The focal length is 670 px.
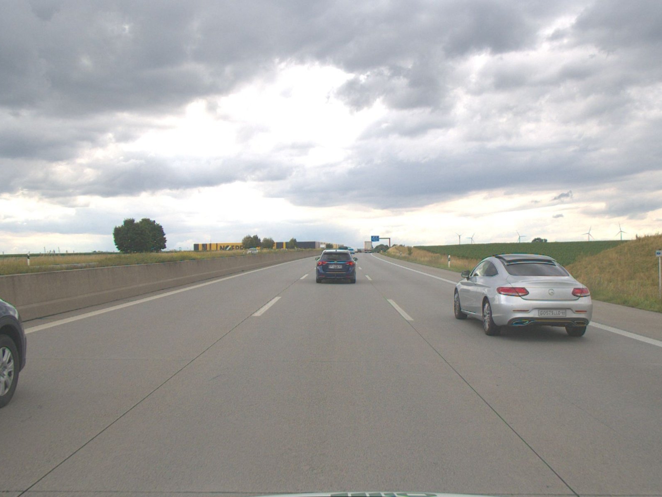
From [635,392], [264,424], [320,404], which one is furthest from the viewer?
[635,392]

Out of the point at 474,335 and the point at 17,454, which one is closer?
the point at 17,454

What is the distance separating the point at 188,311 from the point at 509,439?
37.8 feet

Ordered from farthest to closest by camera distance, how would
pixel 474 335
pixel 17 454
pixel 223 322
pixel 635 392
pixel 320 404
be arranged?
pixel 223 322 → pixel 474 335 → pixel 635 392 → pixel 320 404 → pixel 17 454

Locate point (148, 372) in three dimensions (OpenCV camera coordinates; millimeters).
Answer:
(-2248, 1454, 8317)

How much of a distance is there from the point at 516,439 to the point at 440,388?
1930 mm

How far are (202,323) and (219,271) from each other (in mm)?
22110

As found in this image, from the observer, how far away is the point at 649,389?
24.3ft

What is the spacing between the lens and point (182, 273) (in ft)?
89.7

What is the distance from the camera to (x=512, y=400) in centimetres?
683

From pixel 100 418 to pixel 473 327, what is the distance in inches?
340

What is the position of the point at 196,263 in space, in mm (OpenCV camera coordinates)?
(-6049, 651, 30236)

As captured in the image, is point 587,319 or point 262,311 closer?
point 587,319

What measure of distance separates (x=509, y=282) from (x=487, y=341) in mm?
1018

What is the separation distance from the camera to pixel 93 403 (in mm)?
6578

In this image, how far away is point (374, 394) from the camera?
7.01 meters

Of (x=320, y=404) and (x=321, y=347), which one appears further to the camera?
(x=321, y=347)

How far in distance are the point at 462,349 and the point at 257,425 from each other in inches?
205

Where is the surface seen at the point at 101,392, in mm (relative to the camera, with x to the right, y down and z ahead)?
(-2420, 1443, 7124)

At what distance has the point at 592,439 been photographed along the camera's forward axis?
5378 mm

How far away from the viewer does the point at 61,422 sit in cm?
586

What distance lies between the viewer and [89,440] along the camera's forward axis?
539cm

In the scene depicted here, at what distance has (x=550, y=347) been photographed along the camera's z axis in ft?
34.2
